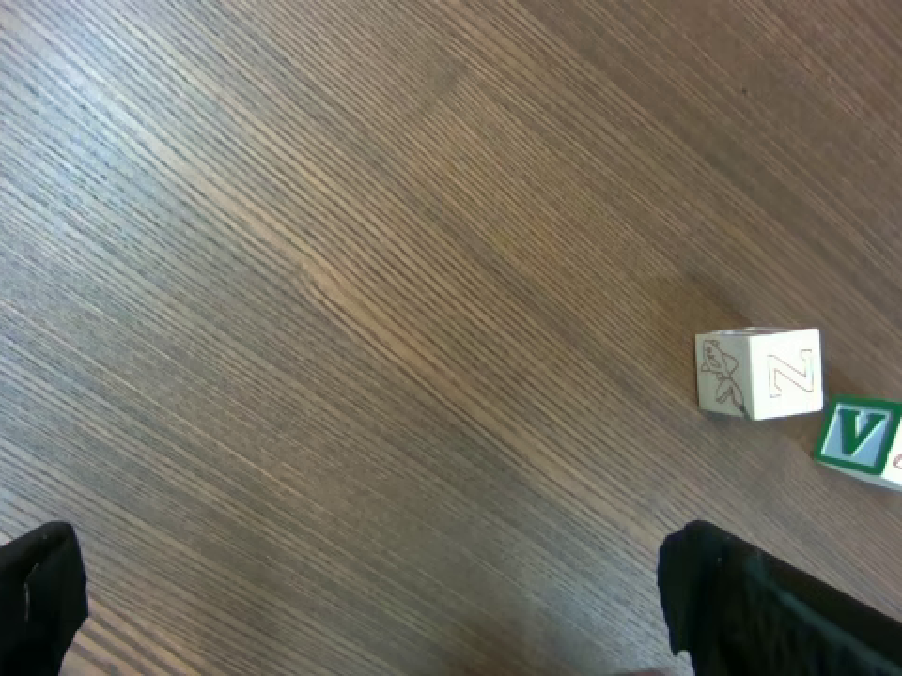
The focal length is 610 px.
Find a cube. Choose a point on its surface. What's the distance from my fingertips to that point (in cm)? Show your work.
Where the fingertips would meet: at (378, 555), depth ≈ 9.5 cm
Cube: at (889, 444), depth ≈ 22.4 cm
Ahead = object depth - fingertip depth = 22.4 - 9.5 = 12.9 cm
Right of the fingertips ≈ 18.9 cm
Down from the fingertips ≈ 0.5 cm
Straight-line distance = sqrt(ahead^2 + right^2 + down^2) = sqrt(12.9^2 + 18.9^2 + 0.5^2) = 22.9 cm
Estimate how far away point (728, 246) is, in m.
0.244
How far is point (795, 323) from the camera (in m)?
0.251
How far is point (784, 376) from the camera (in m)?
0.214
